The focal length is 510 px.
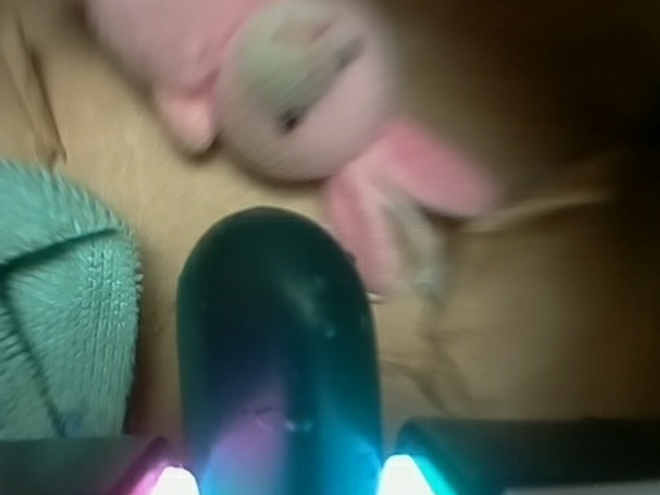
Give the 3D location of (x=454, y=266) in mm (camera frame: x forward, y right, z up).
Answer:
(131, 31, -5)

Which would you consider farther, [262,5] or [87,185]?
[87,185]

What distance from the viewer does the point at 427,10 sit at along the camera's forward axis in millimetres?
128

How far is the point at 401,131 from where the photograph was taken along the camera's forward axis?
121mm

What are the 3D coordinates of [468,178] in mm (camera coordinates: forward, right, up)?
(119, 31, 15)

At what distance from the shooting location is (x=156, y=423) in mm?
120

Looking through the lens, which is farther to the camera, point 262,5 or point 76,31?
point 76,31

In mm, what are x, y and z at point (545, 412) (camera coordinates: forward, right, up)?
(136, 57, -43)

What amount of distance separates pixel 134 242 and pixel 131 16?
0.05 meters

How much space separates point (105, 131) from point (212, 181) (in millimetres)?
29

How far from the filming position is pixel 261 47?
9.0 cm

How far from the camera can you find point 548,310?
13.7 cm

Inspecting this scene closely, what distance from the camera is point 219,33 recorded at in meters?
0.10

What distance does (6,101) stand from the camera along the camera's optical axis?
114 millimetres

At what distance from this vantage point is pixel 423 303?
0.439 ft

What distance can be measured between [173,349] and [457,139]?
0.09 m

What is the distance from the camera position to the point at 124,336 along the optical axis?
0.12 meters

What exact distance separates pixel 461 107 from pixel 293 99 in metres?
0.06

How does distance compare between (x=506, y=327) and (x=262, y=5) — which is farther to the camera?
(x=506, y=327)

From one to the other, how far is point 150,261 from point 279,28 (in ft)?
0.21

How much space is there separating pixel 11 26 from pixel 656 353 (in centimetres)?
18.3
